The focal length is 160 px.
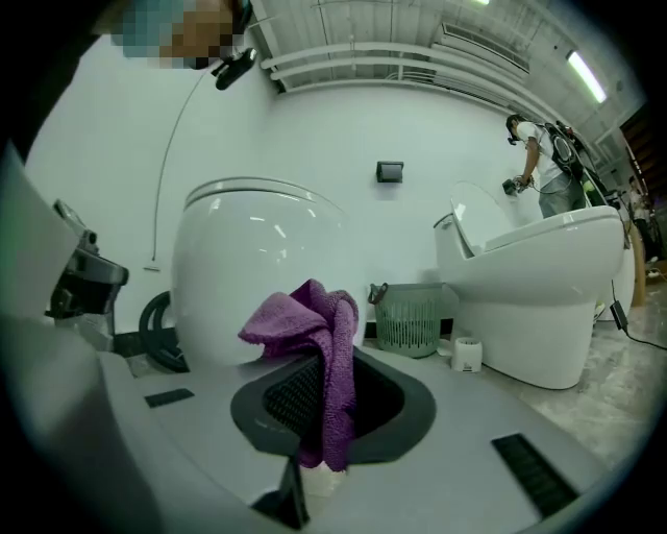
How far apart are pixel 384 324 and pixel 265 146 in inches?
68.65

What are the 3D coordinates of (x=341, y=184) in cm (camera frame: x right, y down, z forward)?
(3.0, -59.0, 104.3)

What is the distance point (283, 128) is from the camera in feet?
3.957

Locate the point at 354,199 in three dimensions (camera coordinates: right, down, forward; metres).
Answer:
(0.121, -0.456, 1.014)

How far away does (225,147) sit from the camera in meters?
0.841

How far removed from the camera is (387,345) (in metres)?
0.629

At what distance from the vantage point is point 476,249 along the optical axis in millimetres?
488

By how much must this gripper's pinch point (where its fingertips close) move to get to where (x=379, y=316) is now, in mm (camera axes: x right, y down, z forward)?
(197, 167, 562)

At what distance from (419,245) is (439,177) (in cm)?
57.8

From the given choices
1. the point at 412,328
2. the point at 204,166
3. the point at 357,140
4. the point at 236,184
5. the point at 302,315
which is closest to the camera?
the point at 302,315

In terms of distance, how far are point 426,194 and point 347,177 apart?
1.875ft

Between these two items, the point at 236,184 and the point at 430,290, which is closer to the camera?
the point at 236,184

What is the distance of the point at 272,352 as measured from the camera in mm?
95

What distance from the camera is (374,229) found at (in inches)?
38.24

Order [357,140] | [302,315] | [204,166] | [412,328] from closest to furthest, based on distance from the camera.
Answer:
[302,315], [412,328], [204,166], [357,140]

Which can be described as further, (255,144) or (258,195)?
(255,144)

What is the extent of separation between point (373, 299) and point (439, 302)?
289mm

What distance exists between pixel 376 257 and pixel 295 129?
140.8cm

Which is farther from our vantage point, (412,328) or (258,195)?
(412,328)

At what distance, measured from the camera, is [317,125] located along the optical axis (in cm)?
115.7

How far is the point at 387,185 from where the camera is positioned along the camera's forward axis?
995 mm

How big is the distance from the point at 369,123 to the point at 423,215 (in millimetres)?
982

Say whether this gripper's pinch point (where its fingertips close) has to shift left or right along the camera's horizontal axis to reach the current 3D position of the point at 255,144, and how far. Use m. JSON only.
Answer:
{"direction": "left", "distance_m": 0.767}

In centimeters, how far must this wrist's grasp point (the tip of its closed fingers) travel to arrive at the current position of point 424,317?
61.3

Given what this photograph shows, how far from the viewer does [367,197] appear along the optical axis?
1.004 meters

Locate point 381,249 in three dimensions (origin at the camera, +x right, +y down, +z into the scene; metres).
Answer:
(0.278, -0.107, 0.950)

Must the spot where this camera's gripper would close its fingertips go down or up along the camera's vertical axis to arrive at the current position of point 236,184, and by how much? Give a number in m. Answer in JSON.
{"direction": "up", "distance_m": 0.149}
